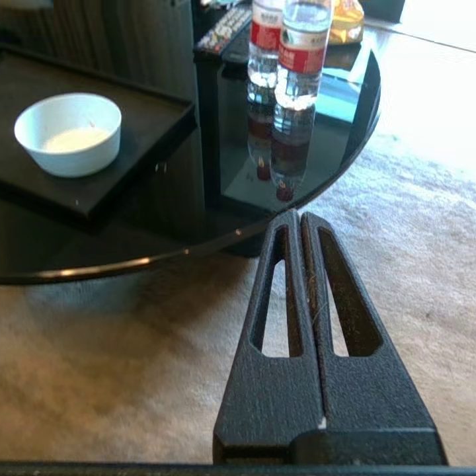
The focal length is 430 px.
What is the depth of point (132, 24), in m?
0.780
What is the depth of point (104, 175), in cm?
50.7
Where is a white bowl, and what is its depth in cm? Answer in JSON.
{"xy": [69, 124], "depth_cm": 55.1}
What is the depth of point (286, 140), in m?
0.588
